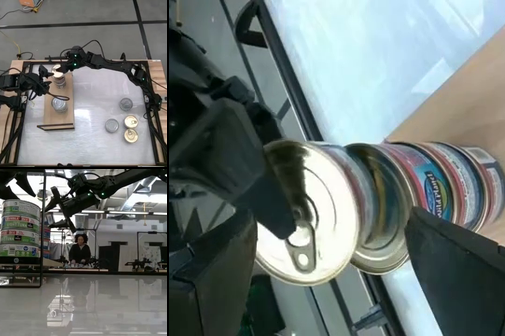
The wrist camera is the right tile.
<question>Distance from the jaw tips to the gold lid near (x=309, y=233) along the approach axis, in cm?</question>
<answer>4.6</answer>
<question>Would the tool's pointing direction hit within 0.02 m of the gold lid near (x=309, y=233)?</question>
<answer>no</answer>
